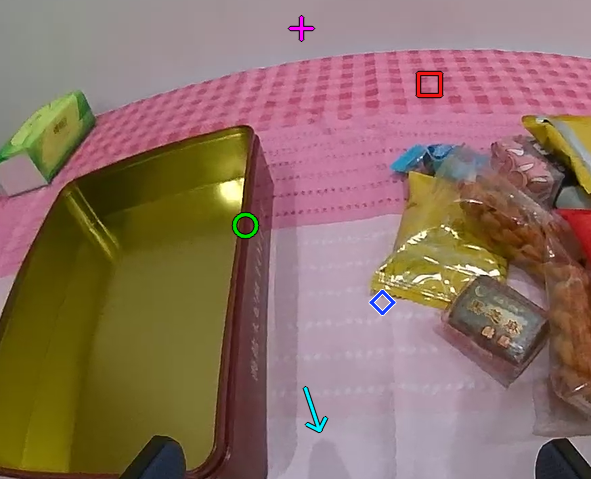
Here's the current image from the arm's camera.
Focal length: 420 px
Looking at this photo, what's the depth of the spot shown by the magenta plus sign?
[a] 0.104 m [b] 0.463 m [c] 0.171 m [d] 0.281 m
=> b
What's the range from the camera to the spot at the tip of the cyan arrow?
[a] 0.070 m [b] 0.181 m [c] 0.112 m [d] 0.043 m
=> b
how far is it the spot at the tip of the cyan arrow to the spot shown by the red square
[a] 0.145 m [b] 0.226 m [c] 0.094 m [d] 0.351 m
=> d
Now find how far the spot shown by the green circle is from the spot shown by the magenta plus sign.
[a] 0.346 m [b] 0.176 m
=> a
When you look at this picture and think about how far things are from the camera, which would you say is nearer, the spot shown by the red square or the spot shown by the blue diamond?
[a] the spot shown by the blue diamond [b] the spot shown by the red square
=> a
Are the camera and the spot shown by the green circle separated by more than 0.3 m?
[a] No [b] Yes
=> a
